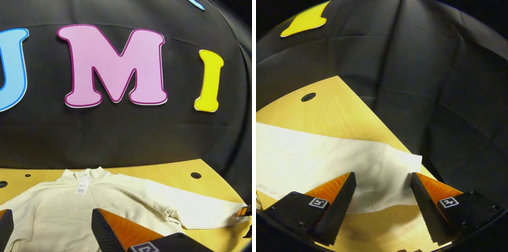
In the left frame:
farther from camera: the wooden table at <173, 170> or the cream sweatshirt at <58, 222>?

The wooden table

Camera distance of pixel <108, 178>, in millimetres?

578 millimetres

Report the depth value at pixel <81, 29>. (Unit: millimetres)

400 millimetres

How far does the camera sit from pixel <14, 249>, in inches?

7.8 inches

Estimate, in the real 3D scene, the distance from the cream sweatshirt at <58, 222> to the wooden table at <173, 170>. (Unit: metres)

0.553 metres

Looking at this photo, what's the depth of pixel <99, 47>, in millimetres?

436 millimetres

